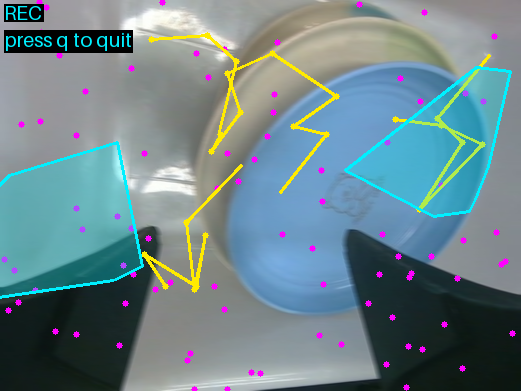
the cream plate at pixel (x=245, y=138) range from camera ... 19.5 centimetres
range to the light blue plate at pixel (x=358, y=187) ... 23.9 centimetres
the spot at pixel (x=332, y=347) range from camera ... 24.0 centimetres
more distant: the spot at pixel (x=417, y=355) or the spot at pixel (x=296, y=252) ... the spot at pixel (x=296, y=252)
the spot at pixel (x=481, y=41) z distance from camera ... 29.1 centimetres
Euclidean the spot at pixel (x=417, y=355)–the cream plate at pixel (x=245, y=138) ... 14.4 centimetres
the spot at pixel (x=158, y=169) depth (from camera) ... 26.6 centimetres
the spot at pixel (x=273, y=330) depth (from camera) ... 24.3 centimetres
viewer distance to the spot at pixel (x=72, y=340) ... 8.1 centimetres
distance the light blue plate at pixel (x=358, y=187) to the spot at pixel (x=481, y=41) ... 19.6 centimetres
